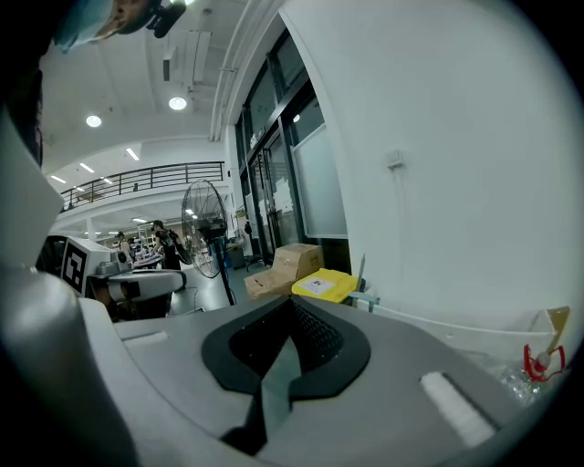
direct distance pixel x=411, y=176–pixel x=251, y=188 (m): 3.06
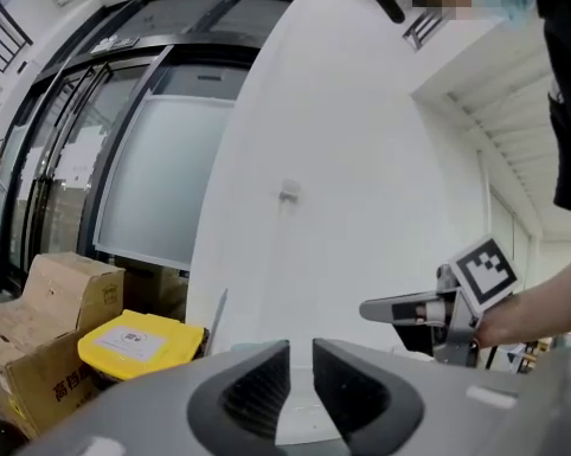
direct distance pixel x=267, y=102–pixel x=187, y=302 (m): 1.07
